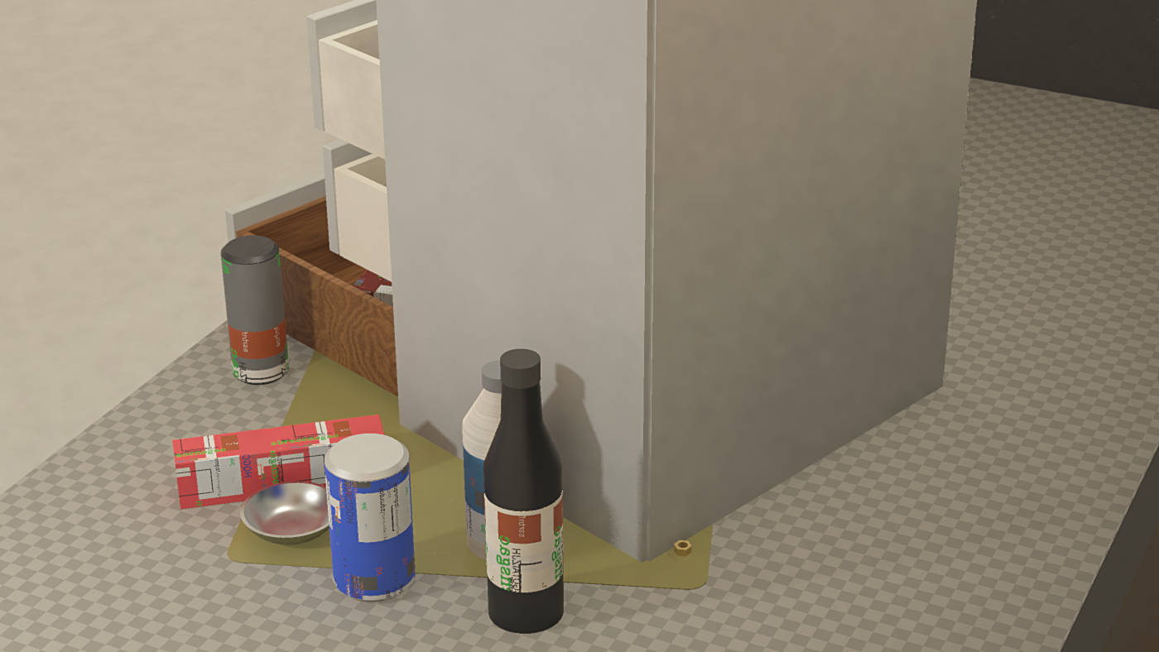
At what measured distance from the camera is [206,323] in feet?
11.274

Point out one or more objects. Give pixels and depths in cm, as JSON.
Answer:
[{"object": "can", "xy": [370, 516], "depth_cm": 167.8}, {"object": "box", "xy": [258, 458], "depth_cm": 183.2}]

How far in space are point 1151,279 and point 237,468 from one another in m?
0.956

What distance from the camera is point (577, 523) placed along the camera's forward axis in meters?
1.813

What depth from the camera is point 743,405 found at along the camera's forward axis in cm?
178.6

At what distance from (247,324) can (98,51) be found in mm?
2609

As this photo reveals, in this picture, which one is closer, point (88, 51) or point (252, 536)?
point (252, 536)

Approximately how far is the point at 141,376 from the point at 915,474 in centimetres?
170.6

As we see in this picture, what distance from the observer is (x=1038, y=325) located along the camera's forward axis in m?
2.110

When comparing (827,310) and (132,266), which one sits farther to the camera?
(132,266)

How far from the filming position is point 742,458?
181.2 centimetres

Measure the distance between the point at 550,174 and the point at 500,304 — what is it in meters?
0.152

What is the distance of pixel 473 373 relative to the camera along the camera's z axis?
1.846m

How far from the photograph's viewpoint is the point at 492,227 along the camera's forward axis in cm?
175.3

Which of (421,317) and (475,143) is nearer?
(475,143)

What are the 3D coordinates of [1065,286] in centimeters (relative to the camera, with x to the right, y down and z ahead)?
(49.0, -4.0, 217.9)

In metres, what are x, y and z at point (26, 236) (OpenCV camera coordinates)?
(-0.949, -0.154, 3.708)

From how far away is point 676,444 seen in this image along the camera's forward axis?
1.738 metres
